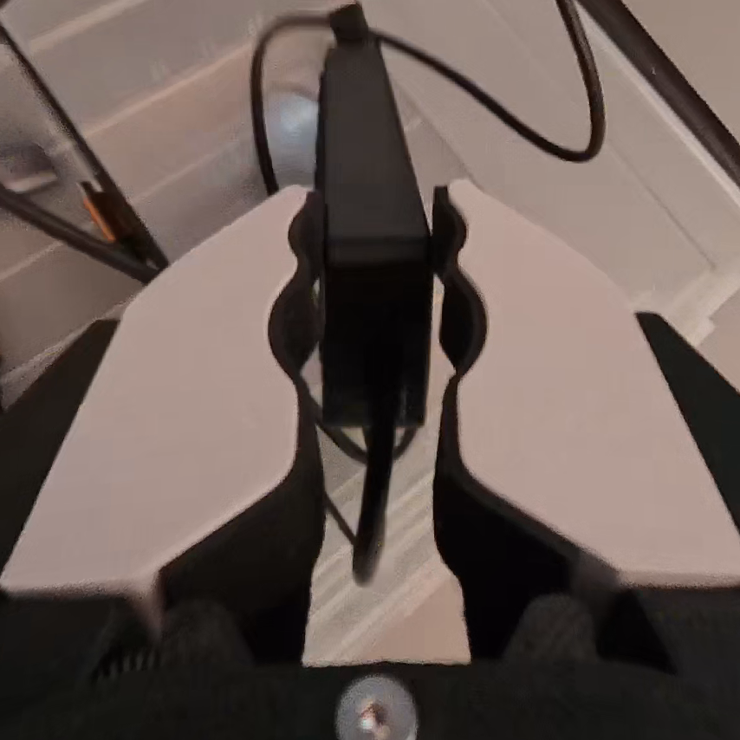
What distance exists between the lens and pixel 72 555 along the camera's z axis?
0.071m

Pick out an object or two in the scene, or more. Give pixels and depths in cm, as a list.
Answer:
- black hub [370, 240]: 12.9 cm

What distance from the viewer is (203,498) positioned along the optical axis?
7.5 cm

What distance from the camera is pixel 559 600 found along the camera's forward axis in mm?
66

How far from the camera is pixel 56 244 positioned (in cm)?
26.5

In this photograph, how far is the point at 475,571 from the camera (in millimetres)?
80

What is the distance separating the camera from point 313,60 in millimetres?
289

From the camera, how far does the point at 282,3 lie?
27.8cm

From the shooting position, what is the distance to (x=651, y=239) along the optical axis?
9.06 inches
